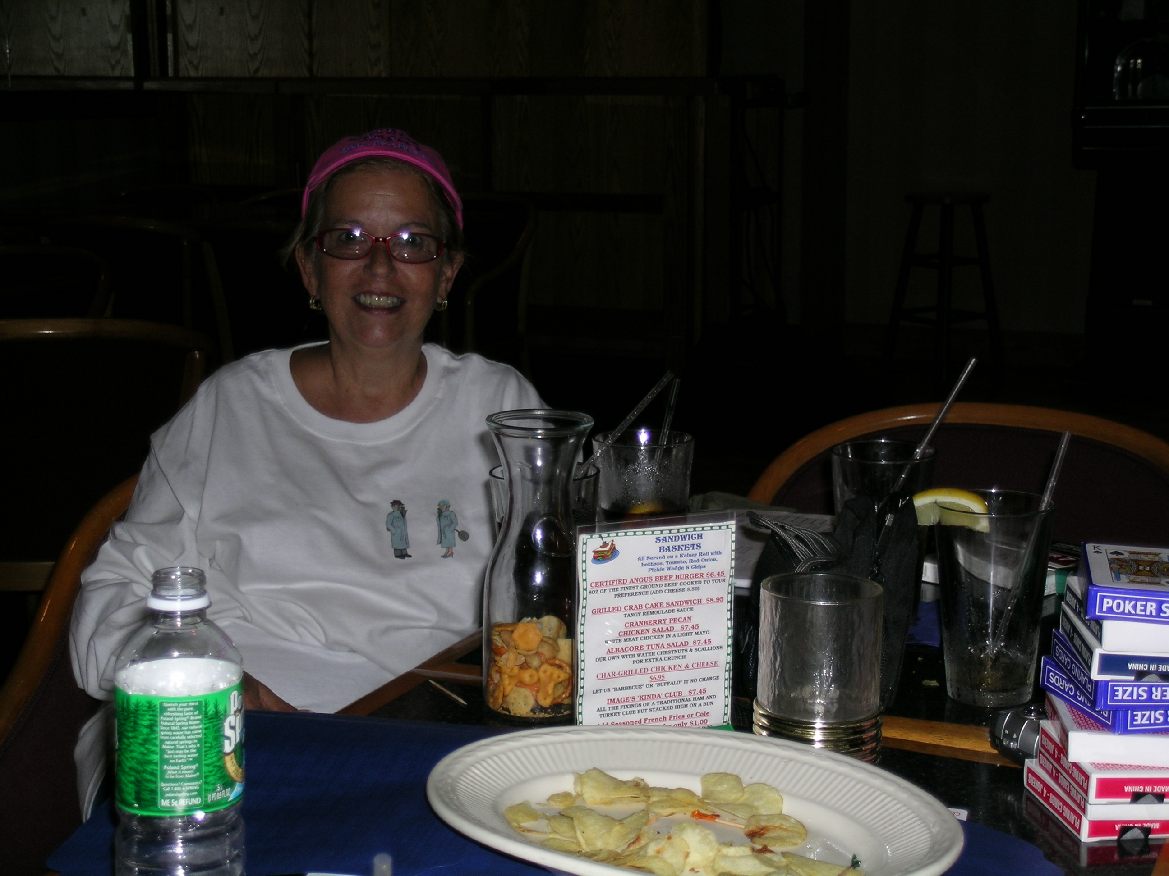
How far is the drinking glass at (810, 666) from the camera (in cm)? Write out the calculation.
Edges: (817, 572), (818, 748)
Real size ≈ 12.2 cm
Size in the image = √((818 − 817)² + (748 − 572)²) = 176 px
Focal length ≈ 2060 px
Distance from the camera = focal length × real size ÷ size in the image = 2060 × 12.2 ÷ 176 = 142.8 cm
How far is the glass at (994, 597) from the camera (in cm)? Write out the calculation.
Edges: (998, 490), (975, 705)
Real size ≈ 16.3 cm
Size in the image = √((998 − 975)² + (705 − 490)²) = 216 px
Distance from the camera = focal length × real size ÷ size in the image = 2060 × 16.3 ÷ 216 = 155.5 cm
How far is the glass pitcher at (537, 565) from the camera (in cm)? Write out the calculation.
Edges: (539, 410), (533, 718)
Real size ≈ 23.0 cm
Size in the image = √((539 − 533)² + (718 − 410)²) = 308 px
Distance from the camera = focal length × real size ÷ size in the image = 2060 × 23.0 ÷ 308 = 153.8 cm
